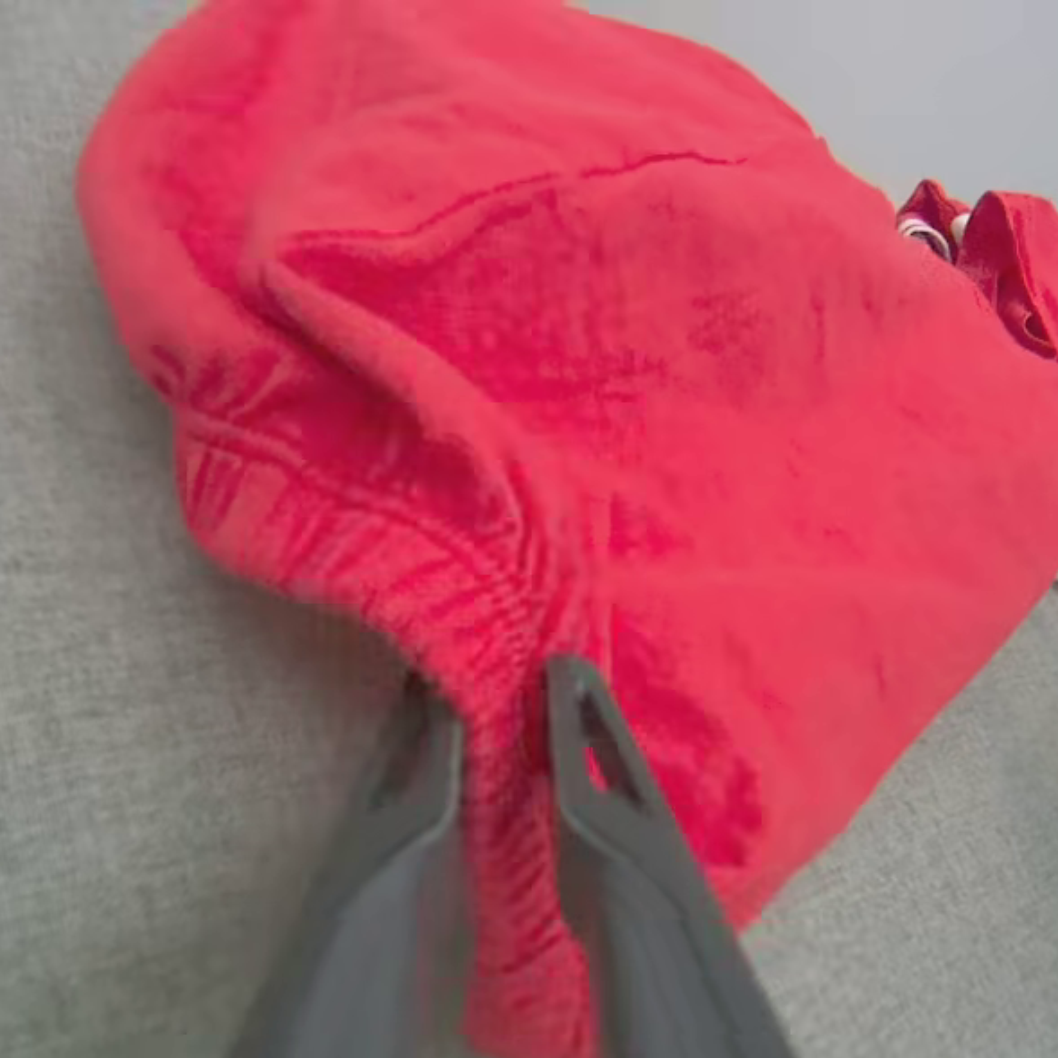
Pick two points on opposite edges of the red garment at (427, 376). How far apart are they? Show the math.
Real size ≈ 17.8 cm
Edge pixels: (122, 84), (865, 797)
Size in the image = √((865 - 122)² + (797 - 84)²) = 1030 px
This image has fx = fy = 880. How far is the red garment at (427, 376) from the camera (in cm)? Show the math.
Distance from the camera = focal length · real size / size in the image = 880 · 17.8 / 1030 = 15.2 cm
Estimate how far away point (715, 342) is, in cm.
18.2
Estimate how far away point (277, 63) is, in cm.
15.2
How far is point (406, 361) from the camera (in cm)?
11.5
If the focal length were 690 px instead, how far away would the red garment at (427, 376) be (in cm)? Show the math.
Distance from the camera = focal length · real size / size in the image = 690 · 17.8 / 1030 = 11.9 cm
